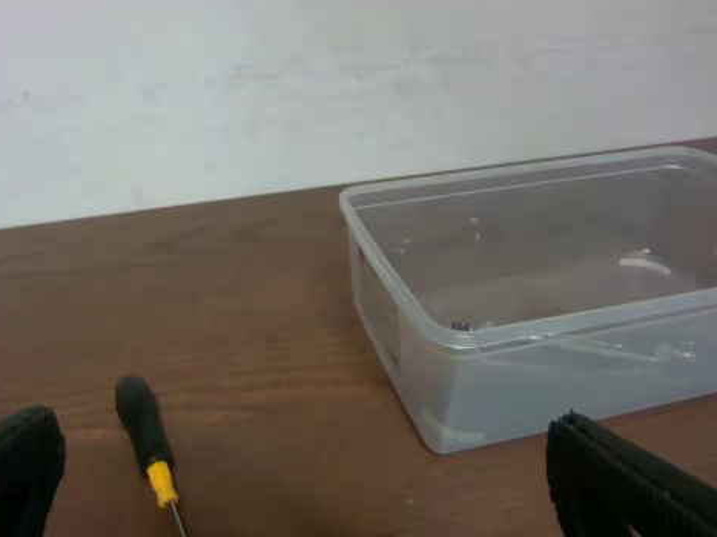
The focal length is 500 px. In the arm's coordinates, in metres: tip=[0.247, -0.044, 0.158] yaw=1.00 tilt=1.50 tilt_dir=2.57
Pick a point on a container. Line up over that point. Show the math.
Container: at (573, 283)
Where the gripper would land: below the picture
Offset right in the picture ≈ 0.221 m
Offset up in the picture ≈ 0.289 m
Picture right, in the arm's axes = (cos(yaw), sin(yaw)) = (cos(1.00), sin(1.00)) = (0.540, 0.841)
Picture up, in the arm's axes = (-sin(yaw), cos(yaw)) = (-0.841, 0.540)
Move = offset right · picture right + offset up · picture up = 0.221 · (0.540, 0.841) + 0.289 · (-0.841, 0.540) = (-0.124, 0.342) m
Target = tip + move = (0.247, -0.044) + (-0.124, 0.342) = (0.123, 0.298) m
Distance to move = √((-0.124)² + 0.342²) = 0.364 m
Lined up before moving (within 0.02 m)? 0.364 ≥ 0.02, so no
